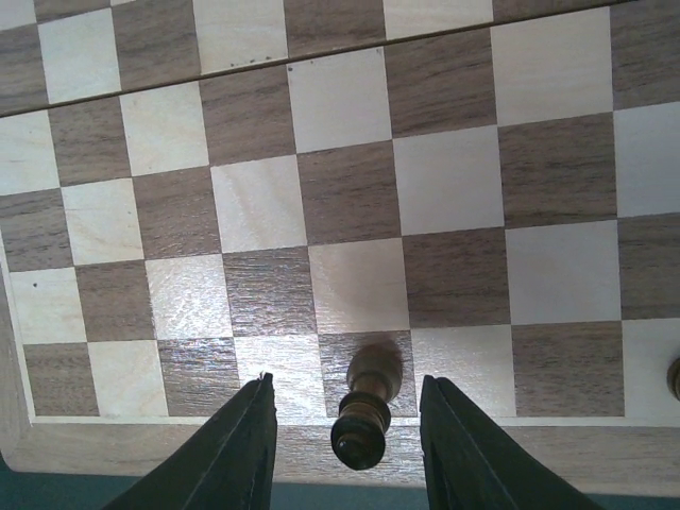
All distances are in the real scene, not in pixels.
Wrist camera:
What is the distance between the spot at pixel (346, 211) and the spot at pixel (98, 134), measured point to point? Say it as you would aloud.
four inches

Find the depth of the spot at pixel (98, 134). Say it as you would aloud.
six inches

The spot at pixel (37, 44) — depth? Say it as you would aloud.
six inches

